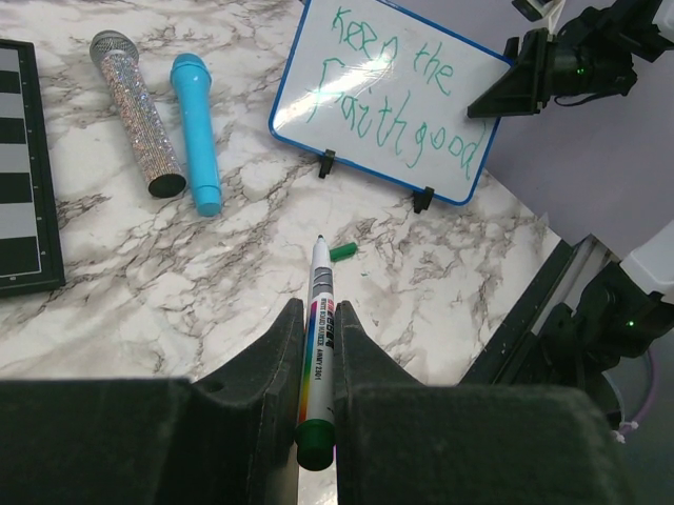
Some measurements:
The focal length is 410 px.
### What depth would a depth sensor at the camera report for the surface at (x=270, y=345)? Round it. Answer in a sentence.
The surface at (x=270, y=345) appears at a camera distance of 10 cm.

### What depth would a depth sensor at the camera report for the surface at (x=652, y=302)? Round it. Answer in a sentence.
The surface at (x=652, y=302) appears at a camera distance of 39 cm.

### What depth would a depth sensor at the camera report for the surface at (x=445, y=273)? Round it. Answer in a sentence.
The surface at (x=445, y=273) appears at a camera distance of 53 cm.

